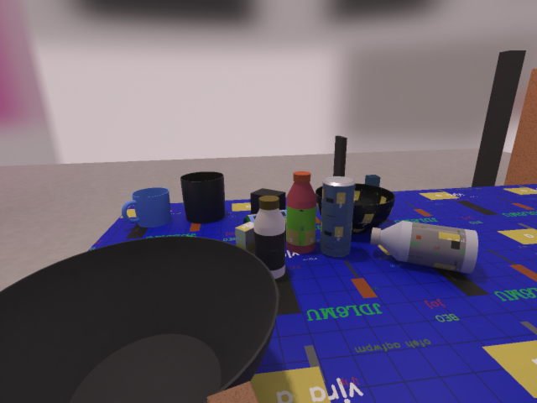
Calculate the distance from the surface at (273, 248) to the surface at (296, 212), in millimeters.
95
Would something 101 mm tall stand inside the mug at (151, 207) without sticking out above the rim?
Nope.
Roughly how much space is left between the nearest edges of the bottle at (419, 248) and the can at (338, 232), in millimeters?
32
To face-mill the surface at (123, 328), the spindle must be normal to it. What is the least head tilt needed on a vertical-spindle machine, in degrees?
52
